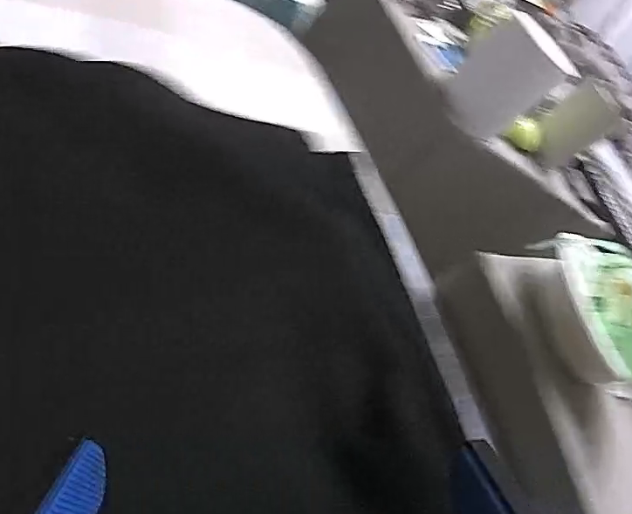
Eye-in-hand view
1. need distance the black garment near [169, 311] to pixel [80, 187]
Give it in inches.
approx. 3.1 inches
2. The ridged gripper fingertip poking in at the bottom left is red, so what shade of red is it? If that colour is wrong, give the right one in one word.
Blue
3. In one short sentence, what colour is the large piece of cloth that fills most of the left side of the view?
The large cloth is black.
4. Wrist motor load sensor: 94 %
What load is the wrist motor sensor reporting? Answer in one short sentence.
The wrist motor load sensor reads 94 %.
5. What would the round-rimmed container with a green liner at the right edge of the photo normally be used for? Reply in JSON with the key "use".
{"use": "holding rubbish or other loose items"}
